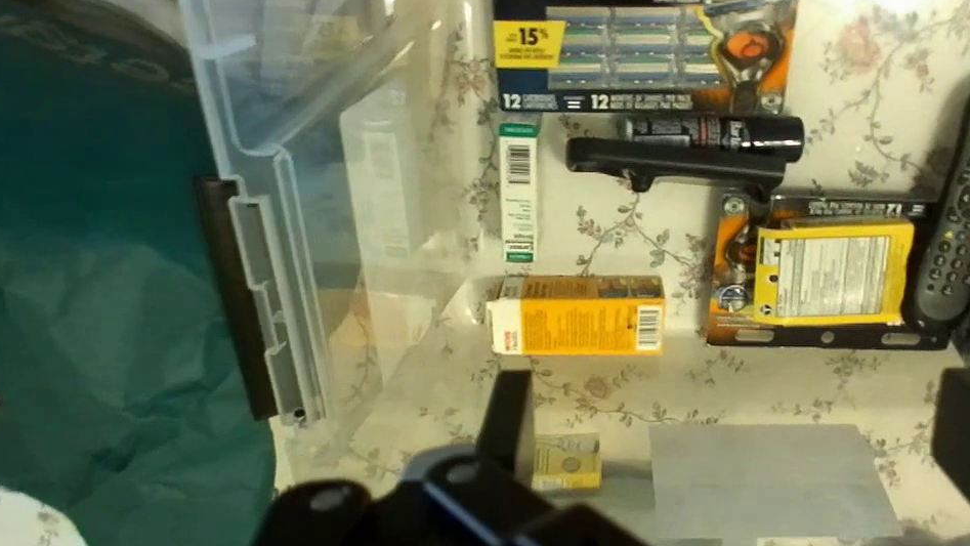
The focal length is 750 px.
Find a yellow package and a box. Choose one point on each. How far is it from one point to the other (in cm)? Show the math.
Yellow package: pixel (832, 262), depth ≈ 57.1 cm
Box: pixel (645, 19), depth ≈ 50.9 cm
Gap in the image plane ≈ 21.7 cm
Depth gap = 57.1 - 50.9 = 6.2 cm
Distance = √(gap in the image plane² + depth gap²) = √(21.7² + 6.2²) = 22.6 cm
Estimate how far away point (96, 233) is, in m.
0.33
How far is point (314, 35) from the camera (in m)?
0.36
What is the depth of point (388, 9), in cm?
44.4
